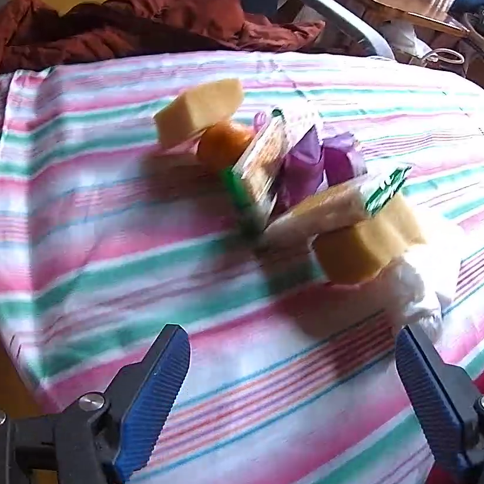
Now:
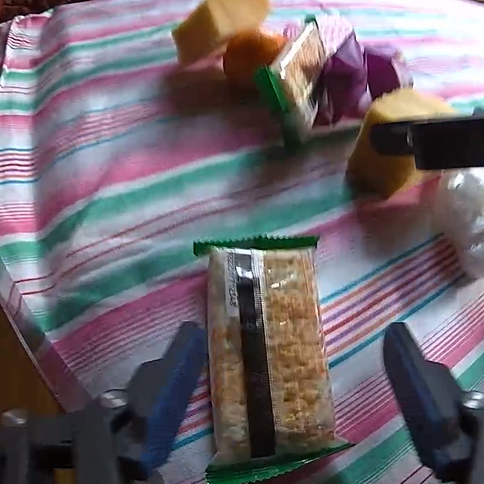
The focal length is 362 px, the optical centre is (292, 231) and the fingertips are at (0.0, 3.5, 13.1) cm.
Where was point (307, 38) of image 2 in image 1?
[272, 133]
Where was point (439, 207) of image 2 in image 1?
[378, 292]
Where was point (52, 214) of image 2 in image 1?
[46, 279]
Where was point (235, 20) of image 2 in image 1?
[209, 113]
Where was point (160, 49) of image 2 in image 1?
[143, 128]
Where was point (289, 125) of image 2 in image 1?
[248, 217]
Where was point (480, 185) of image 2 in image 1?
[416, 274]
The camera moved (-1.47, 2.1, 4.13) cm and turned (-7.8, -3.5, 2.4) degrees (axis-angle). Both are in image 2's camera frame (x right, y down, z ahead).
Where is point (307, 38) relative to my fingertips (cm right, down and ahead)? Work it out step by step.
In image 1: (272, 133)
Lens distortion: too large to triangulate
Depth by eye ≈ 23.5 cm
Right of the camera ≈ 1.1 cm
Down from the camera ≈ -14.0 cm
Offset = (right, down, depth) - fingertips = (1.1, -14.0, 23.5) - (0.0, 3.5, 13.1) = (1.1, -17.5, 10.4) cm
Between the fingers? no
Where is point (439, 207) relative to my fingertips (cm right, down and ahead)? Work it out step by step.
In image 1: (378, 292)
Lens distortion: too large to triangulate
Depth by eye ≈ 21.5 cm
Right of the camera ≈ 9.3 cm
Down from the camera ≈ -1.6 cm
Offset = (right, down, depth) - fingertips = (9.3, -1.6, 21.5) - (0.0, 3.5, 13.1) = (9.3, -5.1, 8.4) cm
Between the fingers? no
